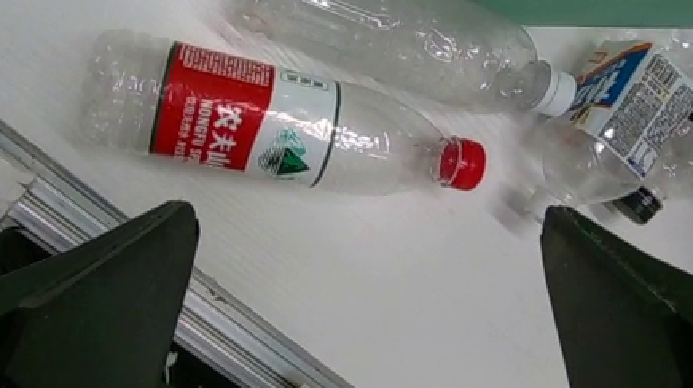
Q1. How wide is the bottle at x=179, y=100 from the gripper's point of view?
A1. 59 mm

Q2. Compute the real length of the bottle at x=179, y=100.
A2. 223 mm

